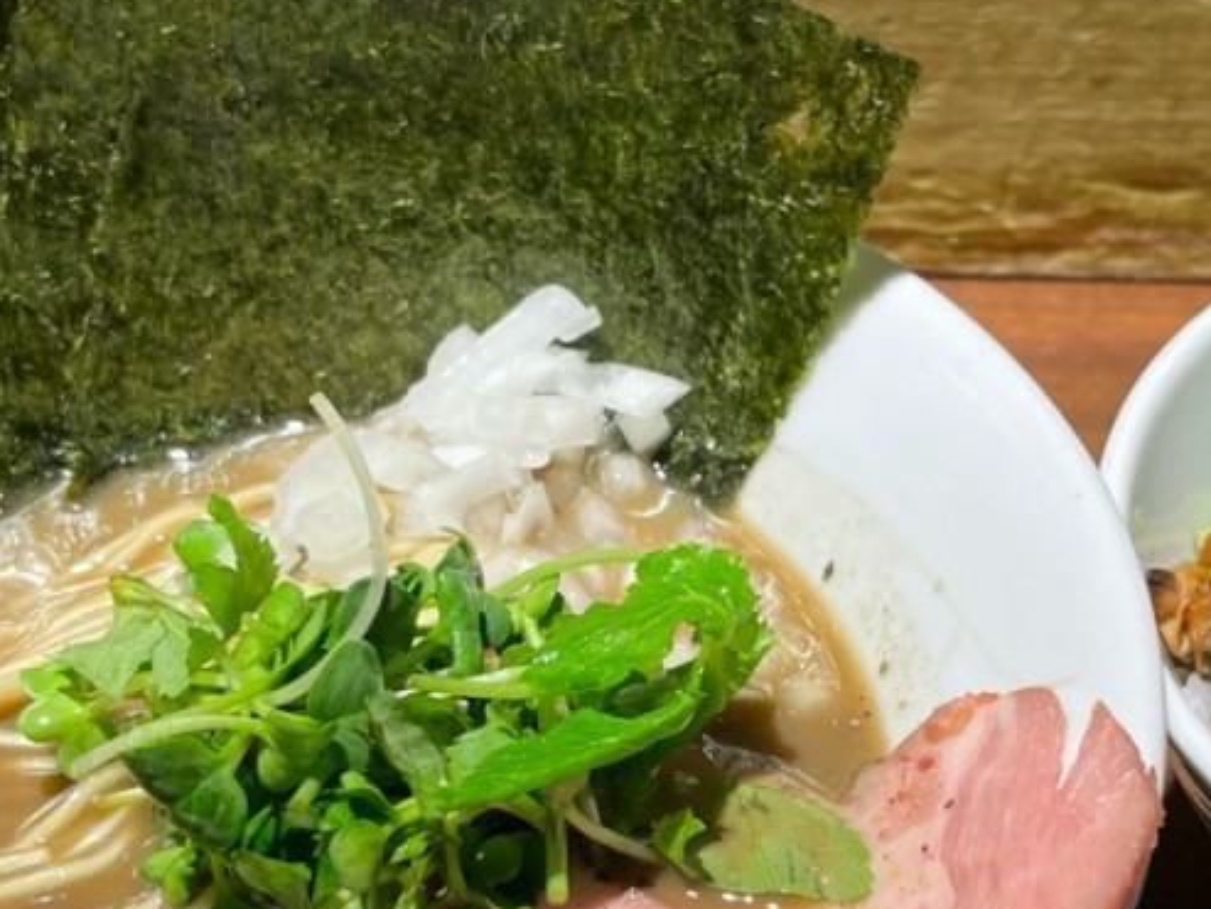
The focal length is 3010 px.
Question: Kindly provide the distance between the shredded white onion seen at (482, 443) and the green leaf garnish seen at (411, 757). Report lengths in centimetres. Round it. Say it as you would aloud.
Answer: eight centimetres

